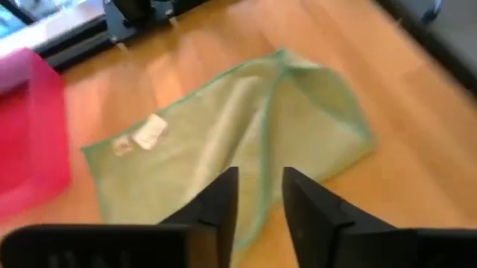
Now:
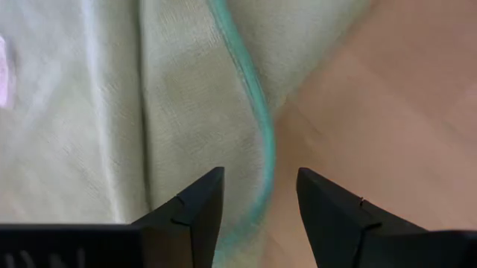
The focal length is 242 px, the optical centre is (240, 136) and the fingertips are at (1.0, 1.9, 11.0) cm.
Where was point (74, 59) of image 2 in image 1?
[195, 147]
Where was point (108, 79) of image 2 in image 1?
[209, 165]
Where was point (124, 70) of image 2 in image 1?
[218, 162]
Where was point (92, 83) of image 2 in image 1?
[201, 162]
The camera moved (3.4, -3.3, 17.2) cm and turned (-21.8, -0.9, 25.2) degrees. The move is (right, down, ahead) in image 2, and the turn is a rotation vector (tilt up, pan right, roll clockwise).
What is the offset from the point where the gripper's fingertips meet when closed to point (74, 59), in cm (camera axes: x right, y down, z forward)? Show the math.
In image 1: (195, 147)
Lens distortion: small
Without the rotation = (195, 147) rotated by (21.8, 0.9, -25.2) degrees = (186, 74)
Parallax in x = 186 - 74 = 112 px
Pixels from centre = 186 - 240 = -54 px
Depth = (focal length · move right - pixels from centre · move ahead) / parallax = (242 · 3.4 - (-54) · 17.2) / 112 = (822.8 - (-928.8)) / 112 = 1751.6 / 112 = 15.6 cm
Right of the camera ≈ -10.9 cm
Down from the camera ≈ -5.1 cm
Offset = (right, down, depth) - fingertips = (-10.9, -5.1, 15.6) - (1.0, 1.9, 11.0) = (-11.9, -7.0, 4.6) cm
Would the fingertips close on that exact spot? no
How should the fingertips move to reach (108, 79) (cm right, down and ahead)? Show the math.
In image 1: (209, 165)
Lens distortion: small
Without the rotation = (209, 165) rotated by (21.8, 0.9, -25.2) degrees = (207, 84)
Parallax in x = 207 - 108 = 99 px
Pixels from centre = 207 - 240 = -33 px
Depth = (focal length · move right - pixels from centre · move ahead) / parallax = (242 · 3.4 - (-33) · 17.2) / 99 = (822.8 - (-567.6)) / 99 = 1390.4 / 99 = 14.0 cm
Right of the camera = (x - centre x) · depth / focal length = (108 - 240) · 14.0 / 242 = -7.6 cm
Down from the camera = (y - centre y) · depth / focal length = (79 - 136) · 14.0 / 242 = -3.3 cm
Offset = (right, down, depth) - fingertips = (-7.6, -3.3, 14.0) - (1.0, 1.9, 11.0) = (-8.6, -5.2, 3.0) cm
Would the fingertips close on that exact spot? no
